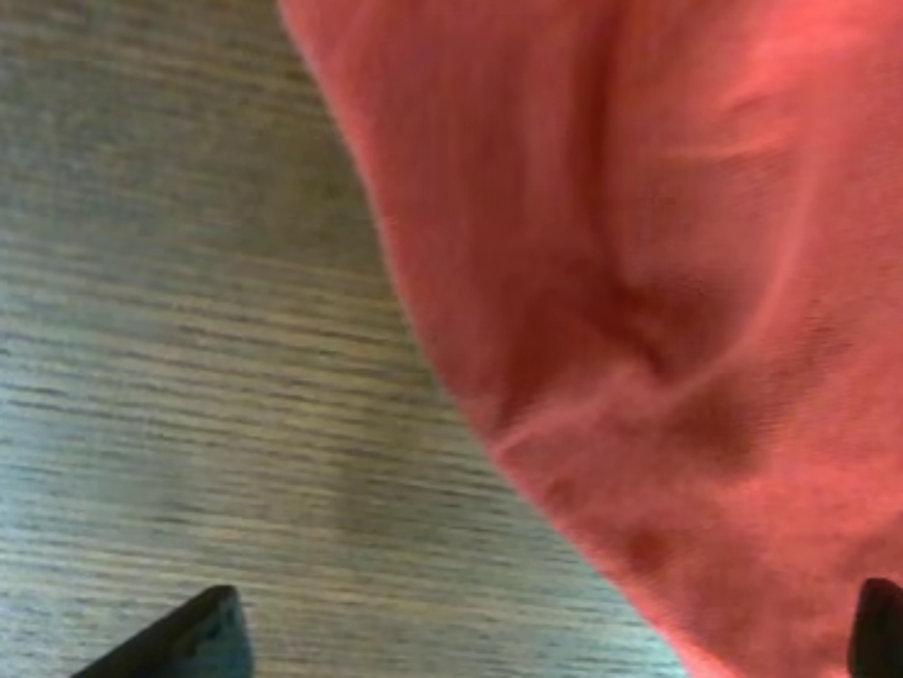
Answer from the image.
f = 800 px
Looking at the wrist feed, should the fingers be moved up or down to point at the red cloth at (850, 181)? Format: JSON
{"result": "up"}
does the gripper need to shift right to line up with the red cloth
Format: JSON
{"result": true}
